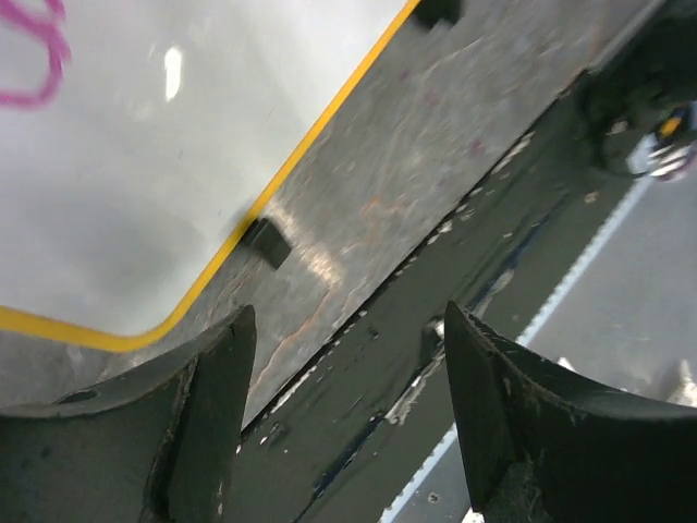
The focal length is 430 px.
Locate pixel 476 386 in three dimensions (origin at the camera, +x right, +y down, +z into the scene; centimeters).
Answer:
(3.0, 3.0, 10.4)

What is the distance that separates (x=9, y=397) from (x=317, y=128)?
162 millimetres

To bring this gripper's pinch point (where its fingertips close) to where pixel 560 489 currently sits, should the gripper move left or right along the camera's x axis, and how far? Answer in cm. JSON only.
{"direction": "right", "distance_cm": 3.3}

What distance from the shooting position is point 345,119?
215 millimetres

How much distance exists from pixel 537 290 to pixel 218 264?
234 millimetres

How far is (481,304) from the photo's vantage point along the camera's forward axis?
0.937ft

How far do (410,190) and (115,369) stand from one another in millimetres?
171

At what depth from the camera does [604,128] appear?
1.020ft

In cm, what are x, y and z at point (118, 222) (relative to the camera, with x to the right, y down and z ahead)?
(-7.0, -1.2, 12.5)

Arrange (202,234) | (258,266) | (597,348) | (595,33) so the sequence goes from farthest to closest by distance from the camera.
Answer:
(597,348) → (595,33) → (258,266) → (202,234)

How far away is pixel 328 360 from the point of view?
0.763 feet

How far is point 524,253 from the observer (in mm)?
300

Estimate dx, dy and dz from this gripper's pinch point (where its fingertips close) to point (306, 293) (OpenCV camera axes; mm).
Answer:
(-23, -3, 71)

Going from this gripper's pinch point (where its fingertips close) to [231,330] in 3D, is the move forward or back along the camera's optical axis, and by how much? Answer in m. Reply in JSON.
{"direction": "back", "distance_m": 0.028}

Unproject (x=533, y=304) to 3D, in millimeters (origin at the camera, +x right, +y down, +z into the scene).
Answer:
(131, 31, 313)

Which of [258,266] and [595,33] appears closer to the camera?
[258,266]

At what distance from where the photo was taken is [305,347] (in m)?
0.23

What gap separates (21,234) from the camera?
0.10 m

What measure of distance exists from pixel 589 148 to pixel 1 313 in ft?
1.16

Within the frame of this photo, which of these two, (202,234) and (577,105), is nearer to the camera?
(202,234)

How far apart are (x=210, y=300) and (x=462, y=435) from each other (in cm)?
12.8

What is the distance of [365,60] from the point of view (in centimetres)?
19.0

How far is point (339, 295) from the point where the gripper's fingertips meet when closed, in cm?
8.2

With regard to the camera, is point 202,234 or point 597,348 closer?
point 202,234

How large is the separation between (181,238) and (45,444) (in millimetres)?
109

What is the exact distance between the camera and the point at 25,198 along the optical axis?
101 mm

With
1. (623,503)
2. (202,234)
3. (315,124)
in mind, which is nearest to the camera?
(623,503)
